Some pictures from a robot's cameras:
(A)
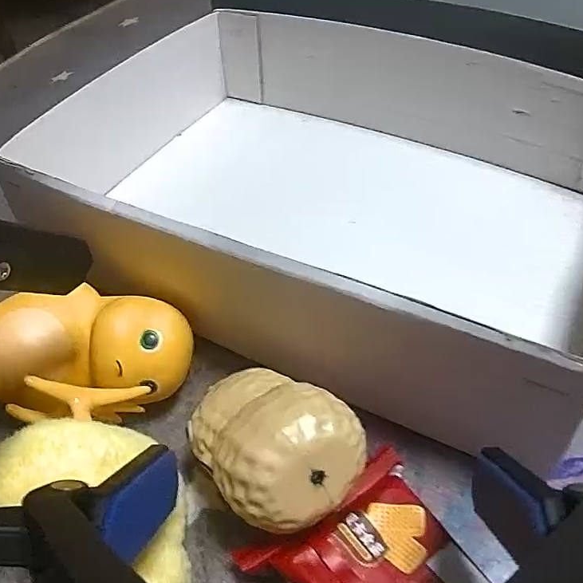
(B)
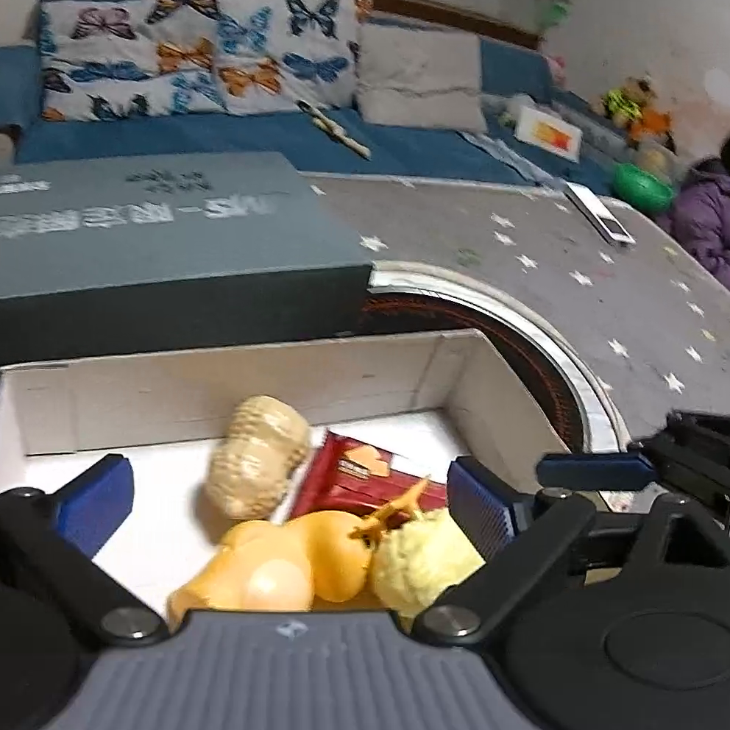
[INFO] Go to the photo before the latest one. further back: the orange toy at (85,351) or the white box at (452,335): The orange toy.
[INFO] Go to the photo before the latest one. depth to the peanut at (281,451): 15.2 centimetres.
